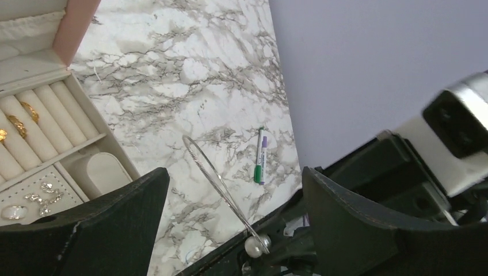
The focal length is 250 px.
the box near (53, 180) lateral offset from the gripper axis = 0.157 m to the left
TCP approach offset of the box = 0.028 m
